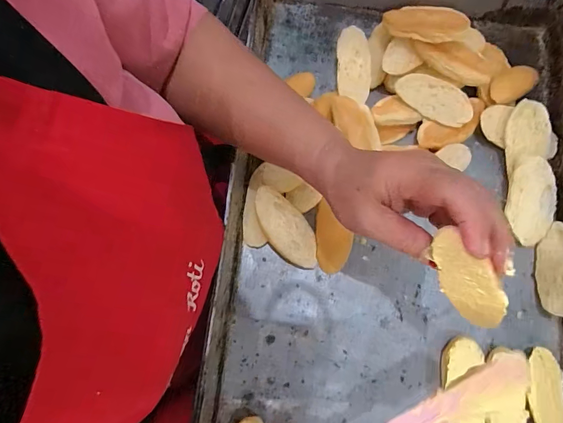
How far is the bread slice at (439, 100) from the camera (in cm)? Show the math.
Edge pixels: (394, 86), (474, 113)
Actual size ≈ 9.5 cm
Apparent size = √((474 - 394)² + (113 - 86)²) = 84 px
Focal length ≈ 370 px
Depth = focal length · actual size / apparent size = 370 · 9.5 / 84 = 41.8 cm
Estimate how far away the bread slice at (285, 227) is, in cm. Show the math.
Edge pixels: (256, 190), (314, 267)
Actual size ≈ 10.1 cm
Apparent size = √((314 - 256)² + (267 - 190)²) = 96 px
Depth = focal length · actual size / apparent size = 370 · 10.1 / 96 = 38.9 cm
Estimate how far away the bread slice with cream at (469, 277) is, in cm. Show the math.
Edge pixels: (435, 234), (500, 323)
Actual size ≈ 7.0 cm
Apparent size = √((500 - 435)² + (323 - 234)²) = 110 px
Depth = focal length · actual size / apparent size = 370 · 7.0 / 110 = 23.5 cm
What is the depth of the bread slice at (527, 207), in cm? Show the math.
Edge pixels: (539, 156), (524, 247)
Actual size ≈ 10.0 cm
Apparent size = √((539 - 524)² + (247 - 156)²) = 92 px
Depth = focal length · actual size / apparent size = 370 · 10.0 / 92 = 40.2 cm
